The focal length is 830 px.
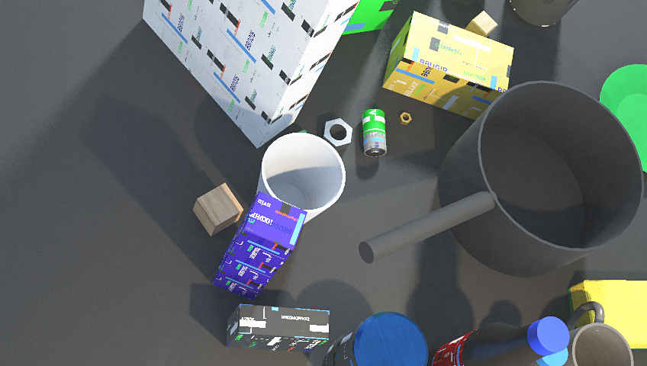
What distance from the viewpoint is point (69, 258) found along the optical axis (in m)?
0.835

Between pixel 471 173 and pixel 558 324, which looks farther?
pixel 471 173

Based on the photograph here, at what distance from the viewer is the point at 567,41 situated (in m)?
1.115

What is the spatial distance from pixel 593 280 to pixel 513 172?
0.523 feet

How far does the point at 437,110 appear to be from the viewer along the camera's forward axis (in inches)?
40.11

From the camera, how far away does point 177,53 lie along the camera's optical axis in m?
0.943

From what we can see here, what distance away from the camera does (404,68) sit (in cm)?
96.2

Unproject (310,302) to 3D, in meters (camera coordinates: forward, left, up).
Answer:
(0.886, 0.013, -0.127)

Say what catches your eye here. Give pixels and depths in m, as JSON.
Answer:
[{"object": "pot", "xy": [537, 180], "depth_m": 1.016}, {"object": "box", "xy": [277, 328], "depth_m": 0.792}]

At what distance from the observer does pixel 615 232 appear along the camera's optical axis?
913 mm

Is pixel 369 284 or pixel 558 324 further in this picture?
pixel 369 284

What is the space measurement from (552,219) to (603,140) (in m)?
0.111

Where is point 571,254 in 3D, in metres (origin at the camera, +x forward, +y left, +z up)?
(0.874, -0.261, -0.075)

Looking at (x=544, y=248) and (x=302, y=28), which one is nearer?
(x=302, y=28)

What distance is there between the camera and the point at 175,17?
892 mm

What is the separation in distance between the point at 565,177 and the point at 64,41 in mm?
616

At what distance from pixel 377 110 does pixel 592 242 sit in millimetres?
291

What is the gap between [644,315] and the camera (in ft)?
3.102
